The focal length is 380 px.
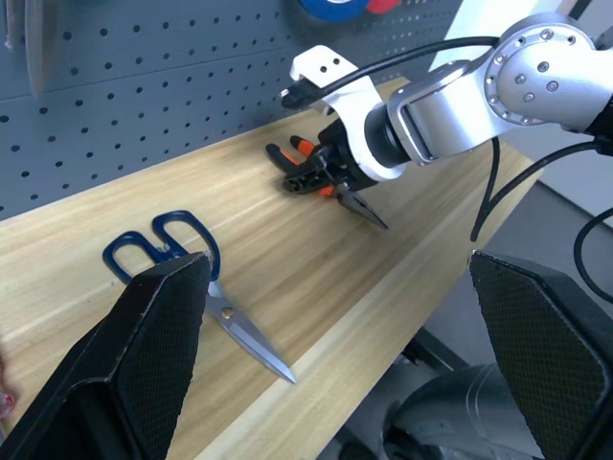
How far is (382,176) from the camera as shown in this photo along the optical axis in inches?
12.53

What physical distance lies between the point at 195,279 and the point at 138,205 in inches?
10.91

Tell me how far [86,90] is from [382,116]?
228 mm

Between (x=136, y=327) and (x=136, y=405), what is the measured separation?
0.01m

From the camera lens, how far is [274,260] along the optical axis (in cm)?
33.4

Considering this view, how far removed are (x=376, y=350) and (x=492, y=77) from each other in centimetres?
21.0

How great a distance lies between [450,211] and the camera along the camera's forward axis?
1.451 ft

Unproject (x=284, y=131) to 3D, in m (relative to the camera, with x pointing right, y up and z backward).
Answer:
(-0.025, 0.122, -0.466)

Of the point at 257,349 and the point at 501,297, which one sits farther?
the point at 257,349

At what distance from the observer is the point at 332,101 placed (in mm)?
305

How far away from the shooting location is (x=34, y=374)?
23.2cm

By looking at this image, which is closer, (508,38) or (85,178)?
(508,38)

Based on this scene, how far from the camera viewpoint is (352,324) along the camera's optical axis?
1.014 ft

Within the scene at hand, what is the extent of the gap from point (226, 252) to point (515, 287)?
271 millimetres

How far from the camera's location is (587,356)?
6.2 cm

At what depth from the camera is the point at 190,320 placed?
8.6 cm

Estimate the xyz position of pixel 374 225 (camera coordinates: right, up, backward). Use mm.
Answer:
(72, 5, -395)

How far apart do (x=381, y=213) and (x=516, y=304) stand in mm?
334

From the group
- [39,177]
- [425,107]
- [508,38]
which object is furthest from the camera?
[39,177]

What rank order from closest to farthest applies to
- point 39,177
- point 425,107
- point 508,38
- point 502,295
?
point 502,295
point 508,38
point 425,107
point 39,177

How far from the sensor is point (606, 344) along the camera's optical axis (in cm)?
6.1

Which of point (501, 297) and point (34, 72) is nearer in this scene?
point (501, 297)

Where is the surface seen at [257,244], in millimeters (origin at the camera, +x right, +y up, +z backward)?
(-43, -13, -340)
